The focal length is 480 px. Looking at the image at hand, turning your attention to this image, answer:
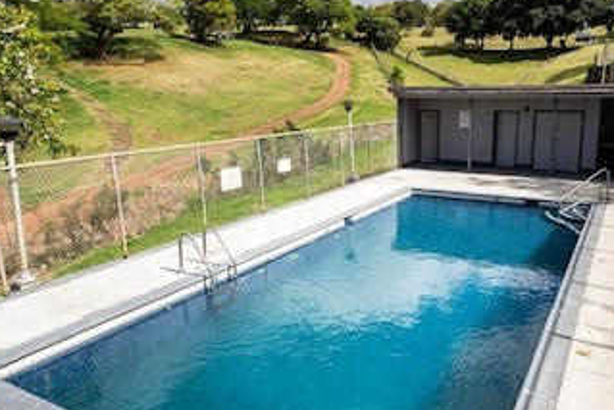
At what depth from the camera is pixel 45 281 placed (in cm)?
680

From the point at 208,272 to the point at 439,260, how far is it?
12.1 ft

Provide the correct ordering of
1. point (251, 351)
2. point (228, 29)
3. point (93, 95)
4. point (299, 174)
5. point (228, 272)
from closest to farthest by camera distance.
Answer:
point (251, 351) → point (228, 272) → point (299, 174) → point (93, 95) → point (228, 29)

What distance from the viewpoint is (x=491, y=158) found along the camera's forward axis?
1443 centimetres

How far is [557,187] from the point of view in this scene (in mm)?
11151

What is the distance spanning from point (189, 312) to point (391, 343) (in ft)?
8.07

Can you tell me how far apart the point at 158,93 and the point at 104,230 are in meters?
20.4

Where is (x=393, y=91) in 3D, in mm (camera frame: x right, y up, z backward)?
(2582, 3274, -13461)

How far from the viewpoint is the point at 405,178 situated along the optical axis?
511 inches

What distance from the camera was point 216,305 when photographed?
6265mm

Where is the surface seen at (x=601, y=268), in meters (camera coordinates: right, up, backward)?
(3.88, -0.83, -5.78)

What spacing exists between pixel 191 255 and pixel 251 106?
2023 centimetres

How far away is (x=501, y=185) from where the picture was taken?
1159 centimetres

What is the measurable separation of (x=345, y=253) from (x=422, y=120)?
8507mm

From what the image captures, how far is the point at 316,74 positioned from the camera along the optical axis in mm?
32958

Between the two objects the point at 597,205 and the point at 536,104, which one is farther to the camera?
the point at 536,104

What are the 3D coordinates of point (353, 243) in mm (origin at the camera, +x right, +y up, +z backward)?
(902, -683, -8592)

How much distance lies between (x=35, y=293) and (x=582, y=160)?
13061 millimetres

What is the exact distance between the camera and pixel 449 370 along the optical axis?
479 centimetres

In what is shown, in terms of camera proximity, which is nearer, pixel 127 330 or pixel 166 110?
pixel 127 330

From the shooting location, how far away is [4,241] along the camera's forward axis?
8.57 m

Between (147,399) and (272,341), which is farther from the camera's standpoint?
(272,341)

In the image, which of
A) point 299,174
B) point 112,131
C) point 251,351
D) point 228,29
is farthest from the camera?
point 228,29
